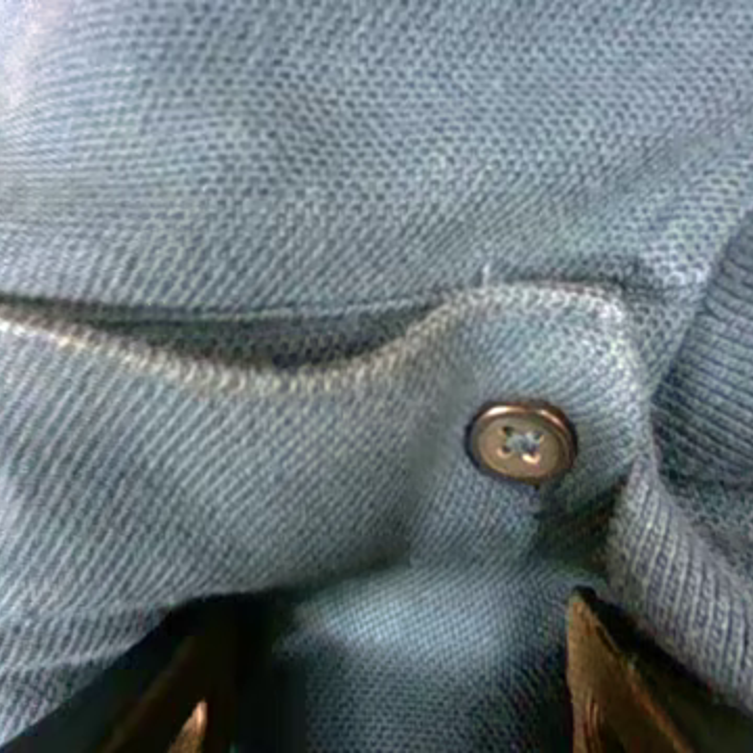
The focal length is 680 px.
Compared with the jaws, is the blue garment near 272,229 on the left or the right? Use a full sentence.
The blue garment is positioned to the gripper's left.

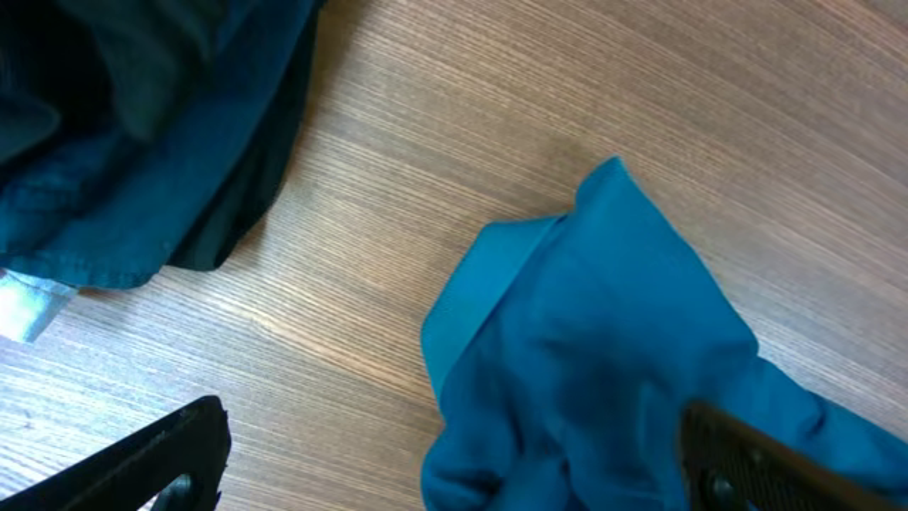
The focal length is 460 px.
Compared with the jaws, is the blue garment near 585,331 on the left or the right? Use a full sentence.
The blue garment near 585,331 is positioned to the gripper's right.

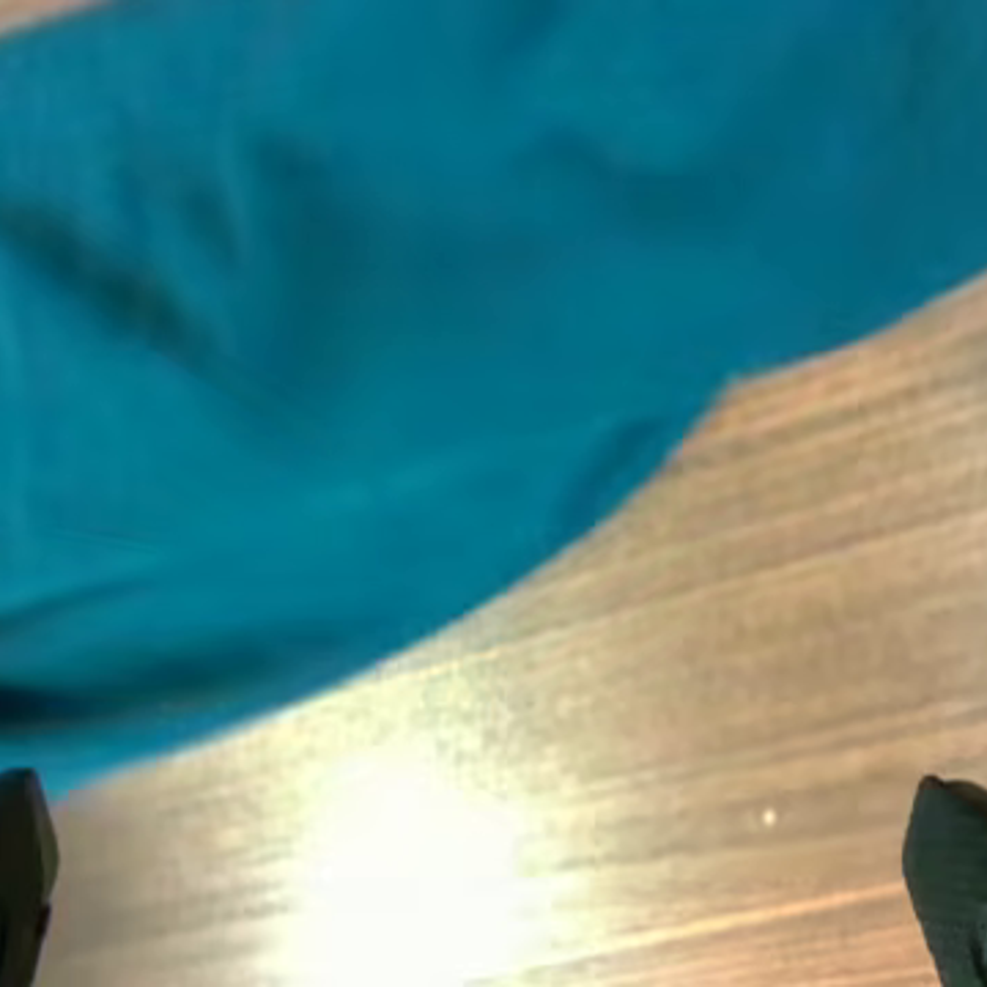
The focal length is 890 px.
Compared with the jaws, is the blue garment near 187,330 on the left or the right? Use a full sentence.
The blue garment is positioned to the gripper's left.

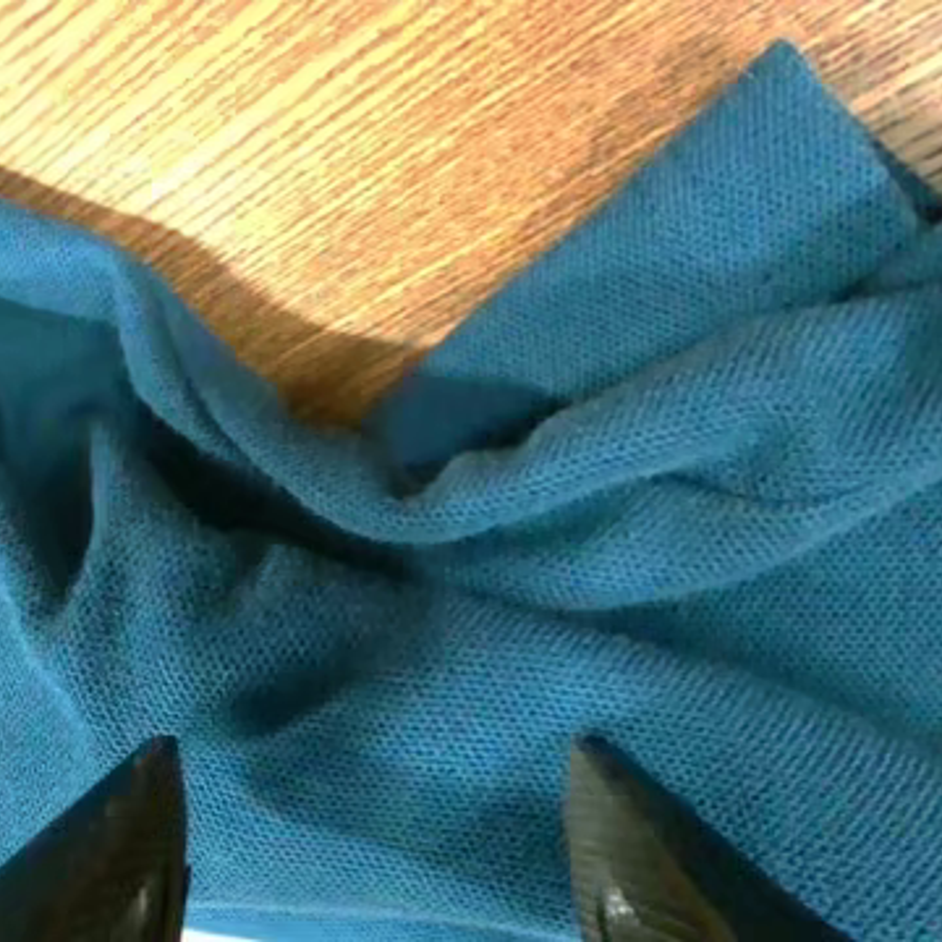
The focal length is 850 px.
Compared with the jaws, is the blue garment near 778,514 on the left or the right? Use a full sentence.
The blue garment is positioned to the gripper's right.

